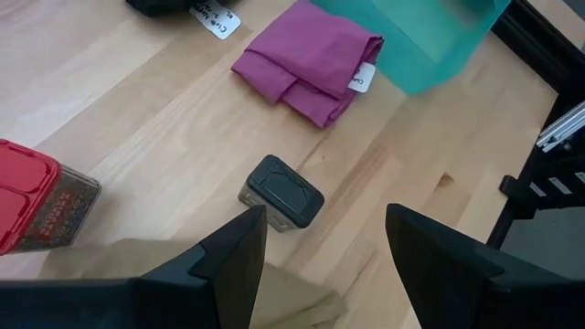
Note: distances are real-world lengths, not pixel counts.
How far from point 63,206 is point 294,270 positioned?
0.20 m

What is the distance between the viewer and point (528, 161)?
1.327 feet

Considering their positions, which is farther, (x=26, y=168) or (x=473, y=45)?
(x=473, y=45)

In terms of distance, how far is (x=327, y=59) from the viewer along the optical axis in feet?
0.98

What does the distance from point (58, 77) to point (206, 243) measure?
0.993 feet

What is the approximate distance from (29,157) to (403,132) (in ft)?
1.14

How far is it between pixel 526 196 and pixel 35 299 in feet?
1.57

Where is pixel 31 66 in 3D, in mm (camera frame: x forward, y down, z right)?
(271, -94, -243)

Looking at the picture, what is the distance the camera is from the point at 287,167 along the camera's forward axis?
0.741 ft

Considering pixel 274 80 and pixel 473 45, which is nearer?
pixel 274 80

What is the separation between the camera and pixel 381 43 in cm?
32.1

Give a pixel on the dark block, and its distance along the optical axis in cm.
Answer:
(281, 191), 22.0 cm

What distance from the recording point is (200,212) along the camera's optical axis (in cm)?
27.9

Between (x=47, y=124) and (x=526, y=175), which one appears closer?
(x=47, y=124)

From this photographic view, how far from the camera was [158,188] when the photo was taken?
10.82 inches

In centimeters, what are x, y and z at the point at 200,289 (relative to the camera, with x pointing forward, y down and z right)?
(5.4, 2.2, -1.7)

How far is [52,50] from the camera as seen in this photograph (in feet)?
0.92

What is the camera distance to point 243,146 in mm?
305
